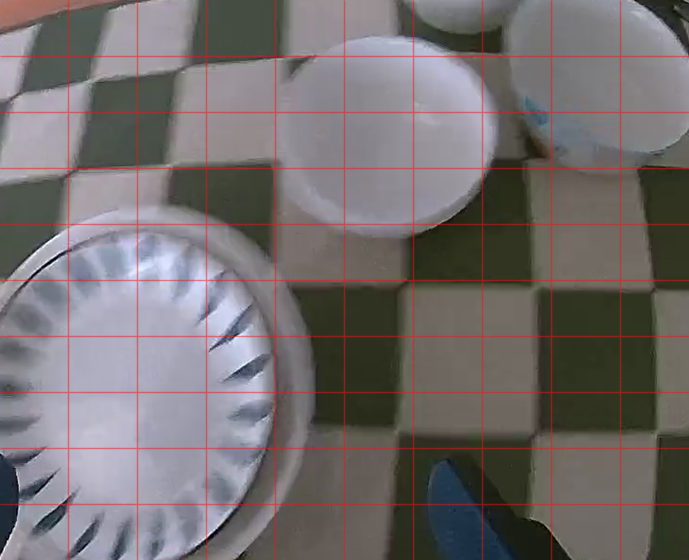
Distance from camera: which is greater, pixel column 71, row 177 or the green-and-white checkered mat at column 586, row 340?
Pixel column 71, row 177 is the farther one.

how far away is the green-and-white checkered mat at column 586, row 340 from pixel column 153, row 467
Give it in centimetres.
Somewhere around 24.4 centimetres.

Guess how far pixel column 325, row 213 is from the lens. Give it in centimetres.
Roughly 29.2 centimetres from the viewpoint.

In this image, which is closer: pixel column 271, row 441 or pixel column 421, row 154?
Pixel column 271, row 441, by the look of it.

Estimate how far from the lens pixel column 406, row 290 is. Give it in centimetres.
About 32.5 centimetres.

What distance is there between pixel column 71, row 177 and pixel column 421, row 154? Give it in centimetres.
It's about 23.5 centimetres.

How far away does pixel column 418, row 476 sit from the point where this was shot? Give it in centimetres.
I'd estimate 29.5 centimetres.

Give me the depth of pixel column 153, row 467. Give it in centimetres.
28.5 centimetres.

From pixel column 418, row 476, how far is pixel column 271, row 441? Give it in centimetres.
Approximately 8.6 centimetres.

